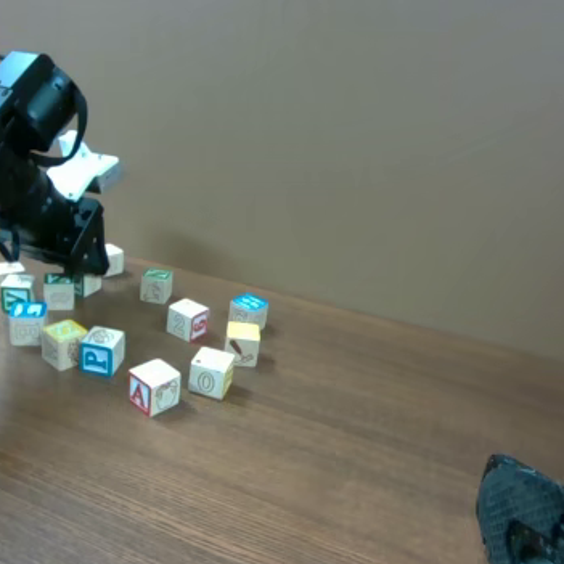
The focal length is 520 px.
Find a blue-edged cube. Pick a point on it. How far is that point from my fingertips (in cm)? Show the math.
Where the fingertips would meet: pixel (227, 479), depth ≈ 9.5 cm
Blue-edged cube: pixel (28, 314), depth ≈ 46.7 cm
Forward = object depth - fingertip depth = 46.7 - 9.5 = 37.2 cm
Right of the fingertips ≈ -17.9 cm
Down from the fingertips ≈ -1.1 cm
Straight-line distance = √(forward² + right² + down²) = √(37.2² + (-17.9)² + (-1.1)²) = 41.3 cm
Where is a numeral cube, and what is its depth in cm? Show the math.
Position in the image: (153, 376)
Edges: (152, 415), (156, 359)
Span in the image = √((156 - 152)² + (415 - 359)²) = 56 px
Physical span ≈ 4.4 cm
Distance = focal length × physical span / span in the image = 520 × 4.4 / 56 = 40.9 cm
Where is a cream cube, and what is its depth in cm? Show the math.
Position in the image: (209, 383)
Edges: (205, 394), (216, 351)
Span in the image = √((216 - 205)² + (394 - 351)²) = 44 px
Physical span ≈ 3.7 cm
Distance = focal length × physical span / span in the image = 520 × 3.7 / 44 = 43.7 cm
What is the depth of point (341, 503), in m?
0.34
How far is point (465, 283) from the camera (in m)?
0.57
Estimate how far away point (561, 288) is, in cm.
54.4
